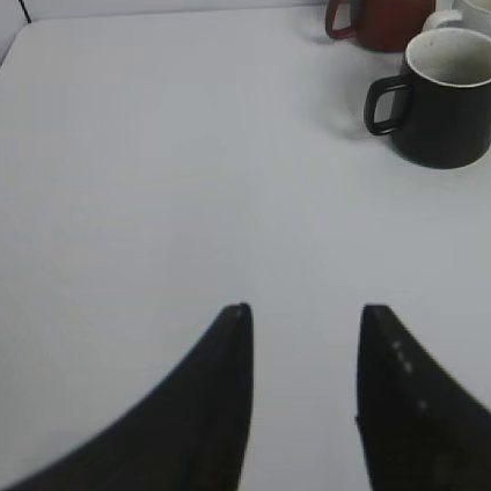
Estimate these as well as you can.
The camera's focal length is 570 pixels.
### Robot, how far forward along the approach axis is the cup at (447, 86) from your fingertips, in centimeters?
33.7 cm

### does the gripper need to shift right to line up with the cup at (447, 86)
yes

